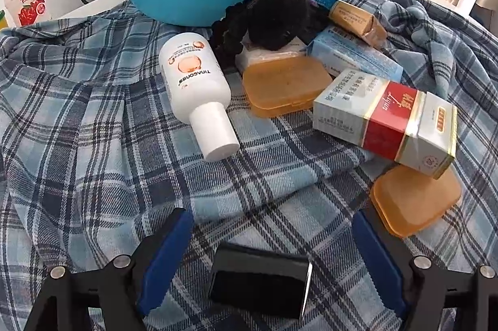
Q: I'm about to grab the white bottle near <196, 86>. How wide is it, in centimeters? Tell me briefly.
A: Close to 3.7 cm.
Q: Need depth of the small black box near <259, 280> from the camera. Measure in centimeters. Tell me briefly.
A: 10.5 cm from the camera.
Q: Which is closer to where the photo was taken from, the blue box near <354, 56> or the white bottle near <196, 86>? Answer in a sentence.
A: The white bottle is nearer the lens.
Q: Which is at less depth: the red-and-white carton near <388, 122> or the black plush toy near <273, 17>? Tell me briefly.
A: The red-and-white carton, by the look of it.
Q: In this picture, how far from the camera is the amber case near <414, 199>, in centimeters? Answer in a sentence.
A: I'd say 12.3 cm.
